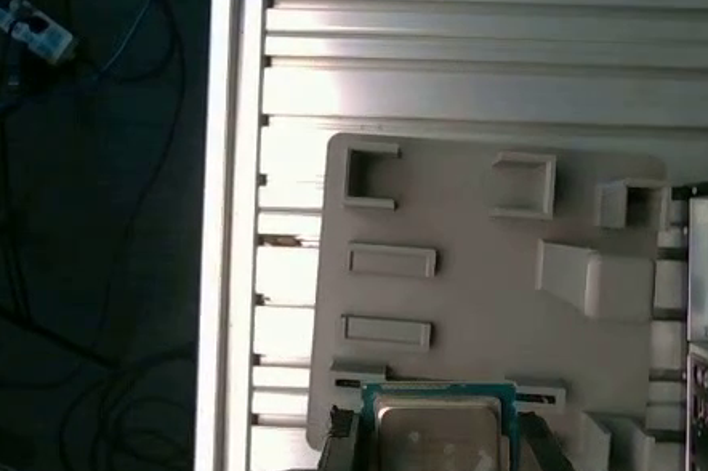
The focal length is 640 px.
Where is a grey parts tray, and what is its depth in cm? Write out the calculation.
Position in the image: (482, 263)
Edge pixels: (317, 290), (674, 311)
Apparent size = sqrt((674 - 317)**2 + (311 - 290)**2) = 358 px
Real size ~ 23.4 cm
Depth = focal length * real size / apparent size = 640 * 23.4 / 358 = 41.8 cm
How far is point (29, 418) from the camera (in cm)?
126.0
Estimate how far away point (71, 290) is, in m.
1.25
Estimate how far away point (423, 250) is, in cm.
40.0
